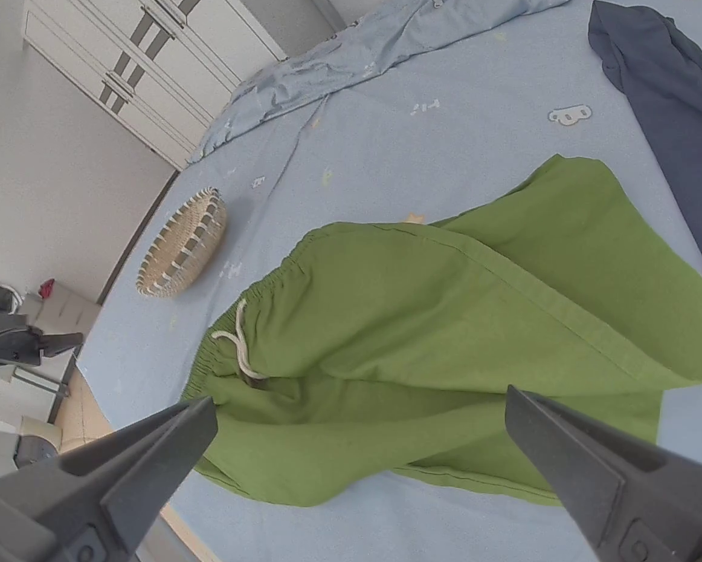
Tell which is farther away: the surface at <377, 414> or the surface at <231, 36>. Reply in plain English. The surface at <231, 36>.
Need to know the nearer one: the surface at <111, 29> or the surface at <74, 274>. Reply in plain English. Pretty sure it's the surface at <111, 29>.
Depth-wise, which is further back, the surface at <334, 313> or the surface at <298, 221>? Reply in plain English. The surface at <298, 221> sits farther back.
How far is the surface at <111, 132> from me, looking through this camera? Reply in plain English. 102.4 inches.
